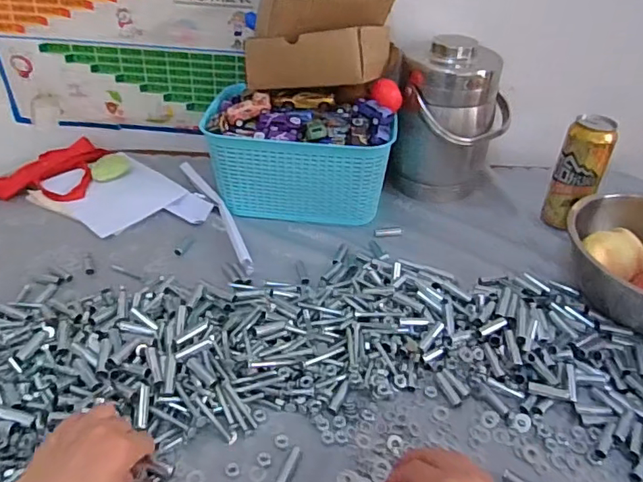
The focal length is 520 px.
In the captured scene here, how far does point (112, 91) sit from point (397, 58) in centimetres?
49.9

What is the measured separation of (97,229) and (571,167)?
0.690 meters

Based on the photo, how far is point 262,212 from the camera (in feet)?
2.558

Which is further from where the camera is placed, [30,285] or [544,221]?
[544,221]

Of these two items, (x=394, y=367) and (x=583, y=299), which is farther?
(x=583, y=299)

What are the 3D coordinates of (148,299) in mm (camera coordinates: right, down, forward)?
(-208, 71, 631)

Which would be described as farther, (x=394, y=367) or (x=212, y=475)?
(x=394, y=367)

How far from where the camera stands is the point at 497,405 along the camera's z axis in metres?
0.533

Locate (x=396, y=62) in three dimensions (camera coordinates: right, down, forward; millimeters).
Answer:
(115, -274, 791)

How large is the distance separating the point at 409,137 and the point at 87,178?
529mm

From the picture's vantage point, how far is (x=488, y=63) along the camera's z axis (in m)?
0.761

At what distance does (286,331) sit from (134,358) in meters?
0.158

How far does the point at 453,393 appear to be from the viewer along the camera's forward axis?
21.41 inches

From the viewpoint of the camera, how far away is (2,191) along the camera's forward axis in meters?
0.825

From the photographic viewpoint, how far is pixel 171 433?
502mm

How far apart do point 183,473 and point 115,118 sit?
0.682m

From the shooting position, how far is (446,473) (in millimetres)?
390

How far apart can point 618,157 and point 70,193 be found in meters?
0.921

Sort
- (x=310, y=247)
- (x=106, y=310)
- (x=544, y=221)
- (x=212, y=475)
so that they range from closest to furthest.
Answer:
1. (x=212, y=475)
2. (x=106, y=310)
3. (x=310, y=247)
4. (x=544, y=221)

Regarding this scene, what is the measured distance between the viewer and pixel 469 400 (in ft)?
1.772

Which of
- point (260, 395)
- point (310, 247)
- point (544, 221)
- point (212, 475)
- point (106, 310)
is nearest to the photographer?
point (212, 475)

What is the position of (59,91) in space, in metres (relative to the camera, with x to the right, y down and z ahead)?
(-0.459, -0.263, 0.914)

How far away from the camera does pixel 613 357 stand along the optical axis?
22.94 inches
